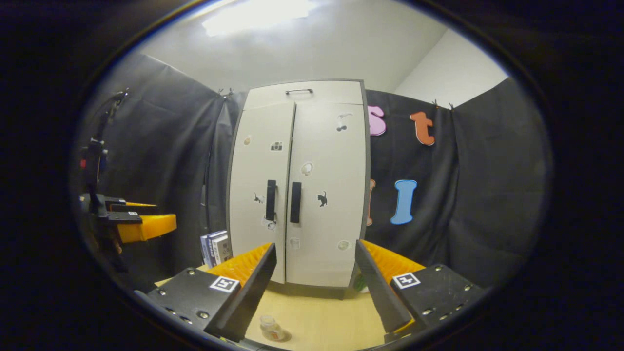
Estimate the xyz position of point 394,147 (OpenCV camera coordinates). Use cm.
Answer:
(49.6, -22.0, 84.5)

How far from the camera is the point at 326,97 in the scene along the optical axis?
0.55 meters

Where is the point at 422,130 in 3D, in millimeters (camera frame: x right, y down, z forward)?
(753, -375, 828)

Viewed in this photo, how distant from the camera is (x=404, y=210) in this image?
82.3 centimetres

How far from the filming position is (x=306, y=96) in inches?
22.00

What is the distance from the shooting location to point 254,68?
161.1 cm

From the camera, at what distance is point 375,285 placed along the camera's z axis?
7.9 centimetres

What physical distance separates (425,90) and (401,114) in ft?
3.35

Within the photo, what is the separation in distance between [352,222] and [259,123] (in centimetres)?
55.8

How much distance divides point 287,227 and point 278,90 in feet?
2.13

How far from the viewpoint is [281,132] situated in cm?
56.2

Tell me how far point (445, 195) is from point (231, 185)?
1.25m

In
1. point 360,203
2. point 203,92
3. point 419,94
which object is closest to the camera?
point 360,203

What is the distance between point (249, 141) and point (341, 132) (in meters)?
0.37

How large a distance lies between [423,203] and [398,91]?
2.17 metres

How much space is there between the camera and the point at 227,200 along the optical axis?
581 mm

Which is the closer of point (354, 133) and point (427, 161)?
point (354, 133)

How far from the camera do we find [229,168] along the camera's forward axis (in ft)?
1.91

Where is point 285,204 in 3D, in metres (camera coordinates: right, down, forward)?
(-0.095, 0.102, 0.541)

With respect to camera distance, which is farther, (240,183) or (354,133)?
(240,183)

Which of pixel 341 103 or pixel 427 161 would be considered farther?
pixel 427 161

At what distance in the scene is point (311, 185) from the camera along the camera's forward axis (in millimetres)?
532

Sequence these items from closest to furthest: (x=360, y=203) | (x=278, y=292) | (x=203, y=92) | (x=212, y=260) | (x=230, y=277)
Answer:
(x=230, y=277) < (x=360, y=203) < (x=278, y=292) < (x=212, y=260) < (x=203, y=92)
